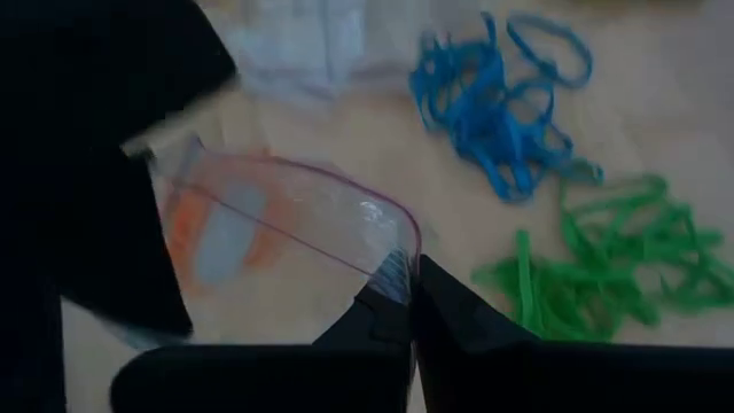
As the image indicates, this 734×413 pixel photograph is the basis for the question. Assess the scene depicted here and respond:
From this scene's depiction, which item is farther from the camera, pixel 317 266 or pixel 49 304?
pixel 49 304

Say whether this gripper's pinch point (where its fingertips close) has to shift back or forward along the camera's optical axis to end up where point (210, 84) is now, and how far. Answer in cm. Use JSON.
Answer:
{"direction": "back", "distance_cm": 2.8}

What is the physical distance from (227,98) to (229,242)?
0.141 meters

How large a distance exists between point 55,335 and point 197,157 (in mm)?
214

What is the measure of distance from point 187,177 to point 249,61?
124 mm

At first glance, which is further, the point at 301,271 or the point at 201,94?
the point at 301,271

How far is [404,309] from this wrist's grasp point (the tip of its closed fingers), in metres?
0.038

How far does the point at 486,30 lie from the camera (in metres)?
0.302

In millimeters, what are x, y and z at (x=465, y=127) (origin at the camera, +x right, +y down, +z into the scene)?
(71, -58, 275)

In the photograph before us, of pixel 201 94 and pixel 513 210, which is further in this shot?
pixel 513 210

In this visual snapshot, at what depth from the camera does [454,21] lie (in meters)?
0.311

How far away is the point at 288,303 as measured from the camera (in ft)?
0.970

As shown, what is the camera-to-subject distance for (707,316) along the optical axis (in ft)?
0.733

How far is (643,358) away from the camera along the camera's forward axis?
0.110 feet

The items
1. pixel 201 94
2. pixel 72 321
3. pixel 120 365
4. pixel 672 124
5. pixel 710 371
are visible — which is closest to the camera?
pixel 710 371

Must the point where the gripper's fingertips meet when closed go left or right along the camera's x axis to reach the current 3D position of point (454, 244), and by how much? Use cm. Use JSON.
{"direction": "right", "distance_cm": 5.2}

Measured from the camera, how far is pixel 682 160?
0.246 m

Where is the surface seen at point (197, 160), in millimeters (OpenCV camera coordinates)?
(-161, -44, 350)

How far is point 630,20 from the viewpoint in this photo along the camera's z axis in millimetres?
274

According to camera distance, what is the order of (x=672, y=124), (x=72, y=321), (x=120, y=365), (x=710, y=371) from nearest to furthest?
1. (x=710, y=371)
2. (x=672, y=124)
3. (x=120, y=365)
4. (x=72, y=321)

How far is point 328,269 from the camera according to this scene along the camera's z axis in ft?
0.962

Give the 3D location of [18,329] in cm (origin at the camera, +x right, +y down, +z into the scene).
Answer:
(-33.4, 11.8, 35.4)

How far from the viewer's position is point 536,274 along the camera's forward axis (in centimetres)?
24.0

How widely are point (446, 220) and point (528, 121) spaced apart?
96 mm

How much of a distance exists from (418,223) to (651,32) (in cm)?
21.9

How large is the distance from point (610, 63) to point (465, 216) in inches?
6.10

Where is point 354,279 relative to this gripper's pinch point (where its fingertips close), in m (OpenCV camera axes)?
(-0.021, 0.037, 0.177)
